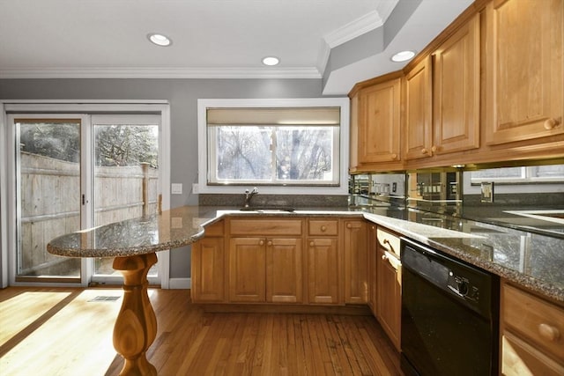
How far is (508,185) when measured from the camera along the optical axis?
1.60m

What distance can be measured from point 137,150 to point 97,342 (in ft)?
6.12

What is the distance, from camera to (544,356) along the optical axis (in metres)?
0.70

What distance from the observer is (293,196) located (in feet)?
9.18

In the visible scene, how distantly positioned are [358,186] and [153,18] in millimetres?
2310

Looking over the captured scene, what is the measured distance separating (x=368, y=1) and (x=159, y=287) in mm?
3193

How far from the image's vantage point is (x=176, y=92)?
2803mm

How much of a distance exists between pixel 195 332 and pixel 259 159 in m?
1.71

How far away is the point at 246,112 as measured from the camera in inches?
110

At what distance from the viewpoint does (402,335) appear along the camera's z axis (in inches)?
60.3

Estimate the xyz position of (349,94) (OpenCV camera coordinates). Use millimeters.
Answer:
(698, -968, 2707)

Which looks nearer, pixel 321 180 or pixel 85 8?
pixel 85 8

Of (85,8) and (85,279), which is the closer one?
(85,8)

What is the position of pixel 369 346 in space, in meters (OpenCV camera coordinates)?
(0.61, 1.11, 1.83)

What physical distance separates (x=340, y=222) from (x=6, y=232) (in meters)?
3.55

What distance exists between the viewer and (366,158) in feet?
8.01

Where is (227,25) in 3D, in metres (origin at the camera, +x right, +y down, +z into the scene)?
(-0.41, -1.24, 2.00)

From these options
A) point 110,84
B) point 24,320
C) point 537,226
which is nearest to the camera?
point 537,226

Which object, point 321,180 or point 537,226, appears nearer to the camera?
point 537,226

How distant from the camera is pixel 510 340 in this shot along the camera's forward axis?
2.67ft

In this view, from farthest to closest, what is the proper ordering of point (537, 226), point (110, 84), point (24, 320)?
point (110, 84), point (24, 320), point (537, 226)

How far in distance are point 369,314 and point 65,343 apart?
7.63ft

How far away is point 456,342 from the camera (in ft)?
3.44
